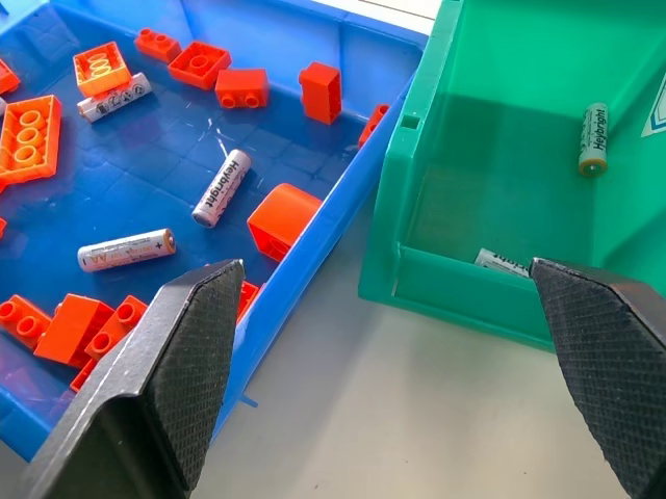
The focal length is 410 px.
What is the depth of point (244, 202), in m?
0.254
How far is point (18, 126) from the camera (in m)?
0.287
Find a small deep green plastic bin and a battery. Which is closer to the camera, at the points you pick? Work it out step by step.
Small deep green plastic bin: pixel (482, 174), depth ≈ 25.7 cm
Battery: pixel (158, 243), depth ≈ 22.5 cm
Comparison: 22.5 < 25.7
Closer to the camera: battery
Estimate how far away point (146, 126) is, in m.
0.292
